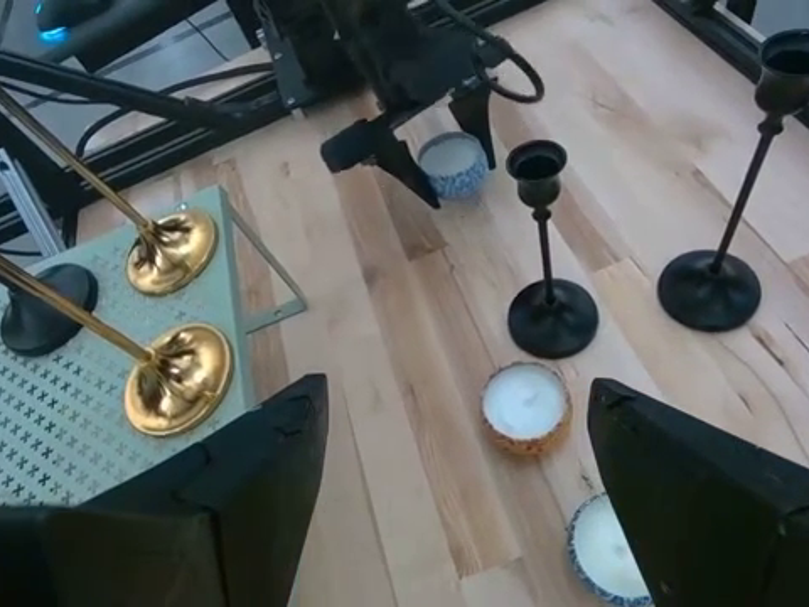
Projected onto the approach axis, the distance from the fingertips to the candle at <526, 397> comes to 0.227 m.
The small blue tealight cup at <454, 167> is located 0.406 m from the end effector's fingertips.
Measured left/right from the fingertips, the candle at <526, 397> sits 0.068 m to the right.
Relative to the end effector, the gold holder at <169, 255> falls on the left.
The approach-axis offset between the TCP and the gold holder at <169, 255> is 0.238 m.
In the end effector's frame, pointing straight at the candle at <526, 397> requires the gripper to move down.
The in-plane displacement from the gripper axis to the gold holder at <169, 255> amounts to 0.164 m to the left and 0.035 m down.
